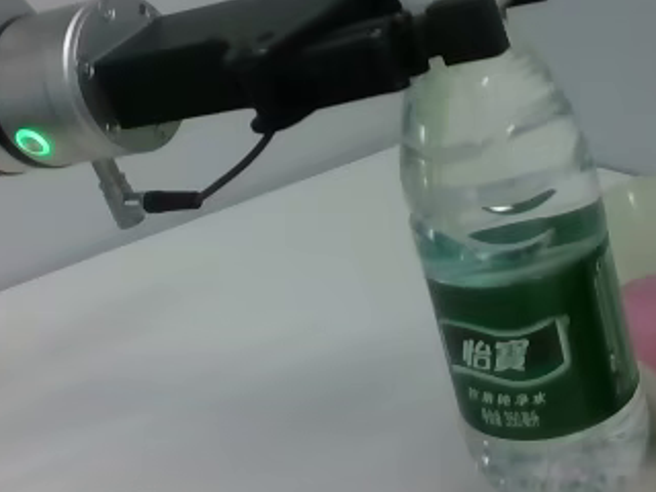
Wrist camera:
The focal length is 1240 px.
Question: From the viewpoint of this shot, is the bottle at (x=527, y=312) under 6.4 inches away?
Answer: No.

Question: Determine whether point (x=140, y=290) is positioned at a distance of less than 66 inches from the camera.
Answer: Yes.

Question: How far is point (x=611, y=384) from me, looking through this camera? I need it in inches.
Answer: 15.6 inches.

